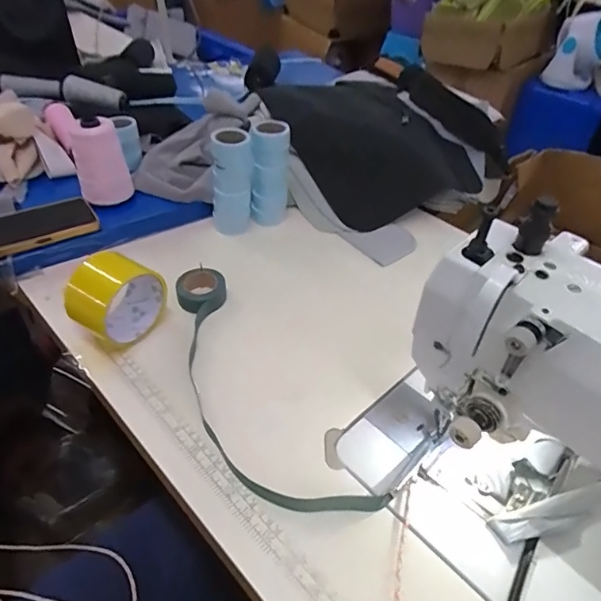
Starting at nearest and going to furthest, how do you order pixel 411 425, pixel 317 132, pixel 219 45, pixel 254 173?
pixel 411 425 → pixel 254 173 → pixel 317 132 → pixel 219 45

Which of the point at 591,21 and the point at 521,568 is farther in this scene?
the point at 591,21

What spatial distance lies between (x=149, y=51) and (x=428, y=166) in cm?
83.0

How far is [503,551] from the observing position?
1.253 feet

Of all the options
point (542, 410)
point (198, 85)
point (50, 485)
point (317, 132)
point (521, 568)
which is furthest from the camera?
point (198, 85)

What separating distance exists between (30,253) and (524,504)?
61.5 cm

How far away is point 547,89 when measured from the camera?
86.78 inches

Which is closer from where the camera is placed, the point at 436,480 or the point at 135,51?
the point at 436,480

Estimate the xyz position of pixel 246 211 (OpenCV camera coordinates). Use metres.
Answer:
(-0.076, -0.126, 0.677)

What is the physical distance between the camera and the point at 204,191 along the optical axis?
2.268 feet

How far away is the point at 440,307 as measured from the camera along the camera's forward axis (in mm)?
332

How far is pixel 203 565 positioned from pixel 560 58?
2375 mm

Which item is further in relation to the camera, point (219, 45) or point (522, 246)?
point (219, 45)

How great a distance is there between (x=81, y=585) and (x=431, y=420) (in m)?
0.411

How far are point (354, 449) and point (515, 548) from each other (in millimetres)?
149

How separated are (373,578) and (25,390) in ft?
2.783

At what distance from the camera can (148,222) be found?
0.680 metres

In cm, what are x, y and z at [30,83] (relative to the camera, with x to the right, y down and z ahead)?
(-55.0, -44.2, 97.7)

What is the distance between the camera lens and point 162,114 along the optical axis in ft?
3.314

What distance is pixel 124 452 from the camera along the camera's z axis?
39.65 inches

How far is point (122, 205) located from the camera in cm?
69.4

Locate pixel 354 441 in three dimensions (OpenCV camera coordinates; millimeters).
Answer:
(51, 133, 452)

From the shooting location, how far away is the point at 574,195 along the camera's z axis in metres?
1.086
